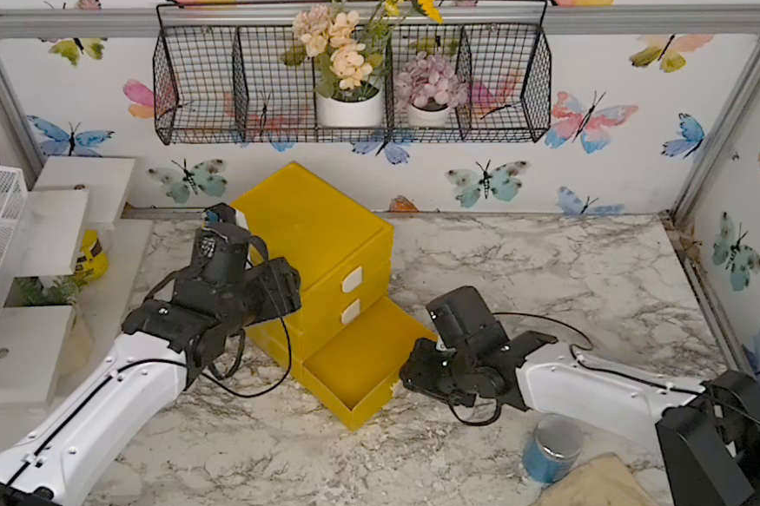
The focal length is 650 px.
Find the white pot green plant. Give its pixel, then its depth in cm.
(25, 292), 96.6 cm
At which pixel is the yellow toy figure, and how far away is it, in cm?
(92, 259), 108.1 cm
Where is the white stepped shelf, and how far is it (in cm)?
(75, 280), 96.8 cm
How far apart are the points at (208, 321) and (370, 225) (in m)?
0.357
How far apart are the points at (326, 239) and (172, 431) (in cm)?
36.6
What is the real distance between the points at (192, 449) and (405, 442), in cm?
30.8
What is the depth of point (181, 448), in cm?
94.6
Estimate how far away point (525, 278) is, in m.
1.150
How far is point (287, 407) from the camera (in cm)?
98.3
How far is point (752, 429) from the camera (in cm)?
52.4
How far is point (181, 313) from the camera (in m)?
0.620
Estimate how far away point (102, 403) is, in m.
0.514
